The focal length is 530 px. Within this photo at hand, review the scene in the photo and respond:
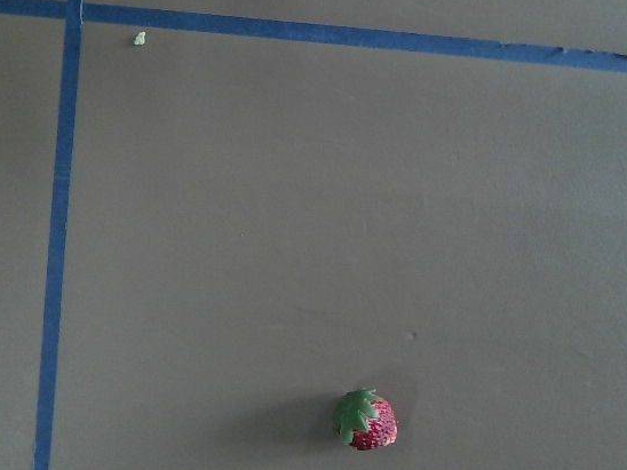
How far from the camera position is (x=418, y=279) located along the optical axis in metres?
0.29

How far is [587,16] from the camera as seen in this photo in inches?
10.80

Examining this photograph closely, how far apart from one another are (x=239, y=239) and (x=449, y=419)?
154 millimetres

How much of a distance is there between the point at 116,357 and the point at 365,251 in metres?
0.15

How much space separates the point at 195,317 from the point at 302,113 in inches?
5.07

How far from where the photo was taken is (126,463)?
1.027 ft

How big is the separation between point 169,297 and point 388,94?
0.17 meters

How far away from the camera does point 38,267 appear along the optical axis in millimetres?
307

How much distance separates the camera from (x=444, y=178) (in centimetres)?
28.6

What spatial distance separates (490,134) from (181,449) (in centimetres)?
24.8

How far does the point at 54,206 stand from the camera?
0.30m

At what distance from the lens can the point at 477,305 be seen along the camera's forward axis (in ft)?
0.95

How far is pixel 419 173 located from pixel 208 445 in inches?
7.69

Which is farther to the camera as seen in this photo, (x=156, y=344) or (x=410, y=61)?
(x=156, y=344)

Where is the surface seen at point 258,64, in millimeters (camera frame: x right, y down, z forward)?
(-30, -93, 289)

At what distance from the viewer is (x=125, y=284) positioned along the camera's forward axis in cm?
30.4

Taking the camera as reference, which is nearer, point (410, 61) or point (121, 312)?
point (410, 61)

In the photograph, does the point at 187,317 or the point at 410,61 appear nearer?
the point at 410,61

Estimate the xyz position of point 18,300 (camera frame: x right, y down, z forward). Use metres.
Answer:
(-0.169, 0.038, 0.310)

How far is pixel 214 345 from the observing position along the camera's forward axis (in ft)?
0.99

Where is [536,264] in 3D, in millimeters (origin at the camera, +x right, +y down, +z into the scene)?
(121, 16, 287)
